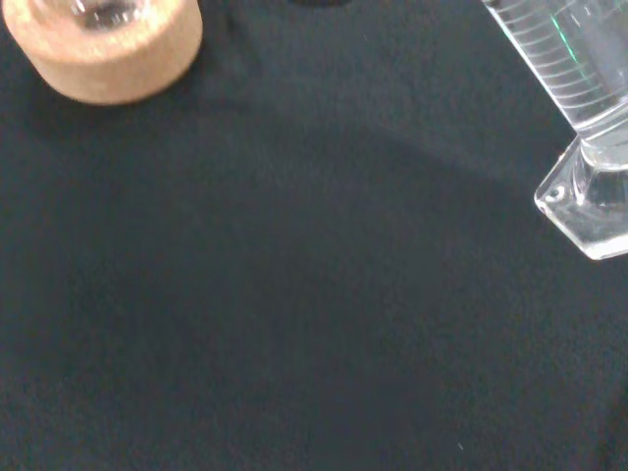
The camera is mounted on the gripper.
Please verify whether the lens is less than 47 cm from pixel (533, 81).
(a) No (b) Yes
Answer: (b) Yes
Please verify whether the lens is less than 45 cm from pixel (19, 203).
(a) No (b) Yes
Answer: (b) Yes
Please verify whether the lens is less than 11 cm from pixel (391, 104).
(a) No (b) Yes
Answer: (a) No
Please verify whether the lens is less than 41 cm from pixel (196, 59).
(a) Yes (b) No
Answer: (a) Yes
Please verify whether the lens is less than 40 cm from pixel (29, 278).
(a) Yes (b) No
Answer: (a) Yes
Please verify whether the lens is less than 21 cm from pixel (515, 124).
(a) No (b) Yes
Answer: (a) No
